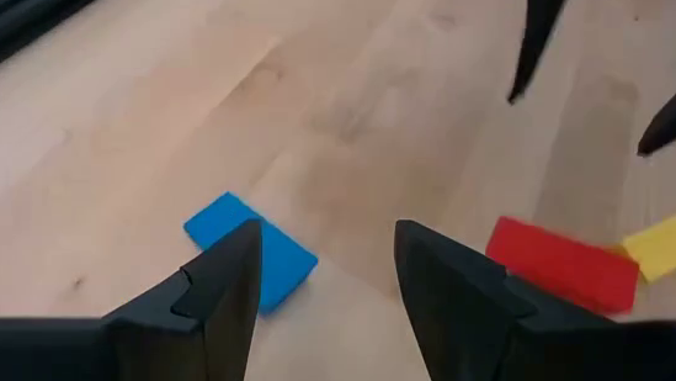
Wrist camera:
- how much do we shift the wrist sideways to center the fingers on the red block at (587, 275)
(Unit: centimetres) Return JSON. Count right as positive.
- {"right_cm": 13.6}
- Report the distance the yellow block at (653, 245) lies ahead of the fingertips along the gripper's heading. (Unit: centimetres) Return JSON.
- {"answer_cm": 9.4}
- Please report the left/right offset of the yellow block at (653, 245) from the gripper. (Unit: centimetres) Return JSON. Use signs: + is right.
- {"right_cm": 18.7}
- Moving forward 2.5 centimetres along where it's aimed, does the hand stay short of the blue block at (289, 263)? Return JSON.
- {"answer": true}
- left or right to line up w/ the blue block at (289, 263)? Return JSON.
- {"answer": "left"}
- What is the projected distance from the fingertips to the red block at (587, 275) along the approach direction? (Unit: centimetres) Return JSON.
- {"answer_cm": 7.0}
